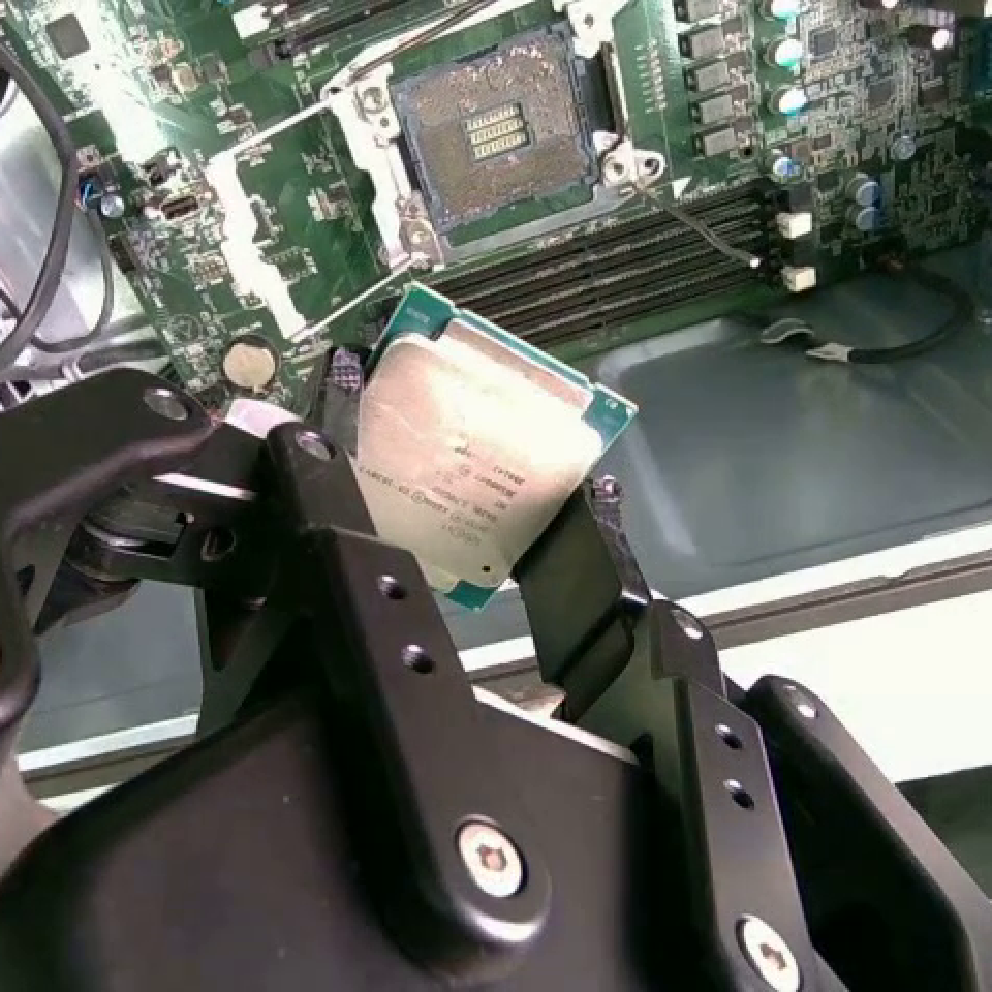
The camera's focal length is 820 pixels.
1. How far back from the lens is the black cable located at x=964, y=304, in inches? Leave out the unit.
10.1
